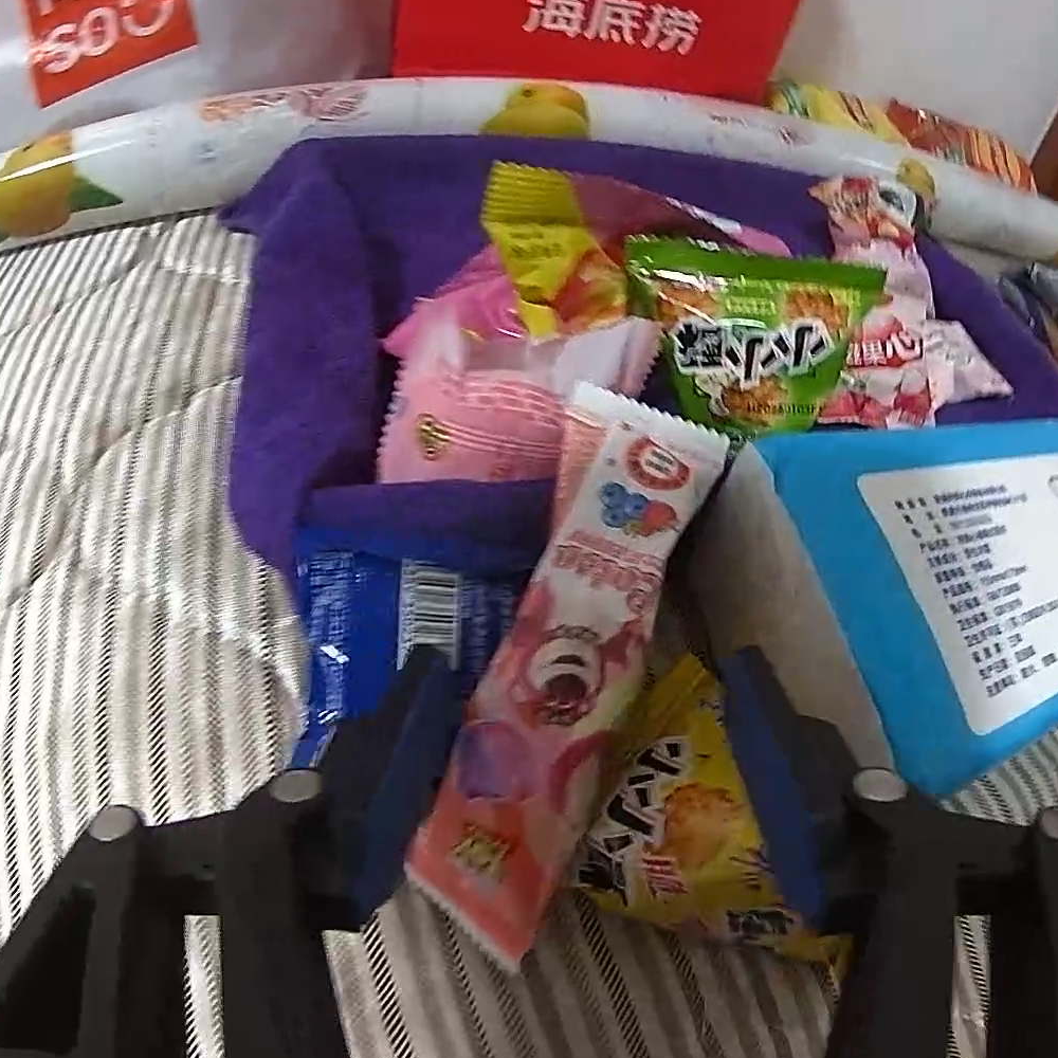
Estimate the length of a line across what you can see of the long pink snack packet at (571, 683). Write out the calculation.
Real size ≈ 2.7 cm
Opposite edges: (495, 655), (630, 706)
Size in pixels = √((630 − 495)² + (706 − 655)²) = 144 px
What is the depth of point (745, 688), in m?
0.101
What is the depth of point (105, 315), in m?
0.204
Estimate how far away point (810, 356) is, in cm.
17.3
